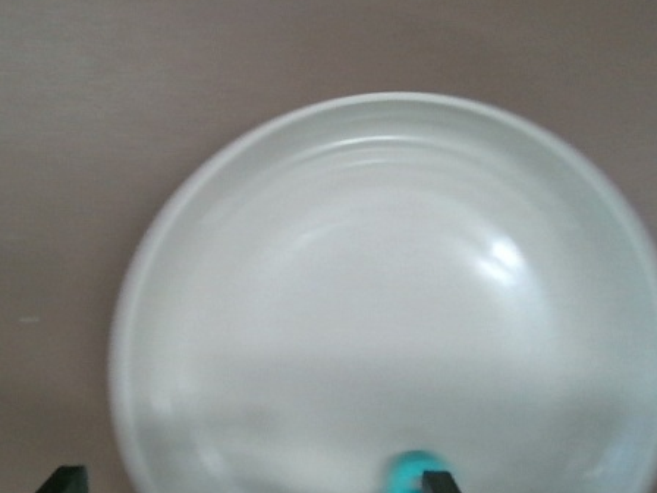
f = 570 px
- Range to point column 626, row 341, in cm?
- roughly 21.2 centimetres
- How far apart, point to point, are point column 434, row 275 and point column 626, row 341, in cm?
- roughly 7.3 centimetres
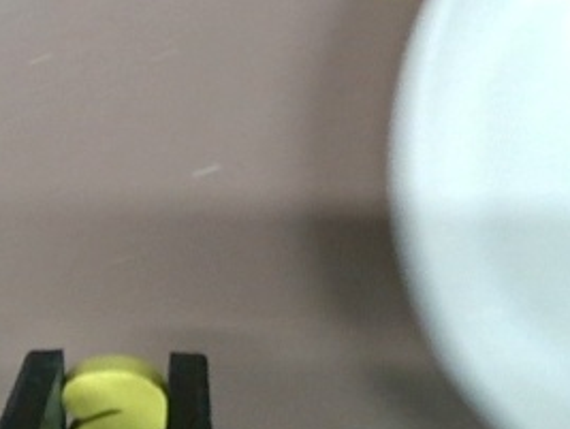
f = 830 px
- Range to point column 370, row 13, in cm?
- roughly 22.3 centimetres
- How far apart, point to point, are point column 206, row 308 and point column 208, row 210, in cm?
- roughly 2.7 centimetres
